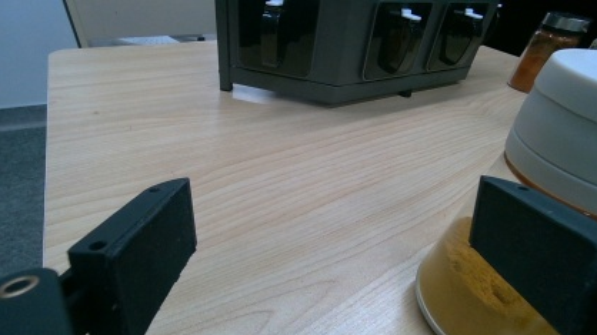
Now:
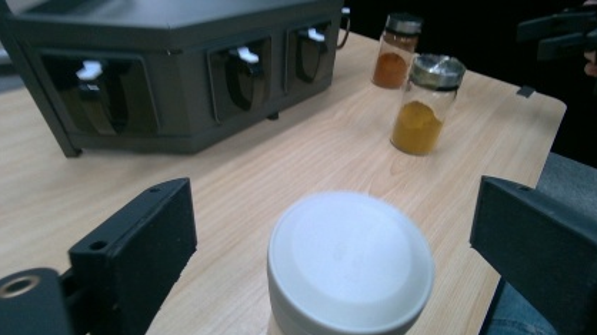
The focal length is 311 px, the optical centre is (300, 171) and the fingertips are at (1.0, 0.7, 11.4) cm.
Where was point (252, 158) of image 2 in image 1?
[386, 121]
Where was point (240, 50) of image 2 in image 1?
[404, 10]
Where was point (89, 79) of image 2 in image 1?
[275, 5]
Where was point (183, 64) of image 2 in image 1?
[353, 9]
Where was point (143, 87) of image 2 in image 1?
[308, 27]
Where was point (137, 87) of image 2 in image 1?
[303, 26]
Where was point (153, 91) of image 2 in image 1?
[315, 33]
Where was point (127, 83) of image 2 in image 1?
[296, 21]
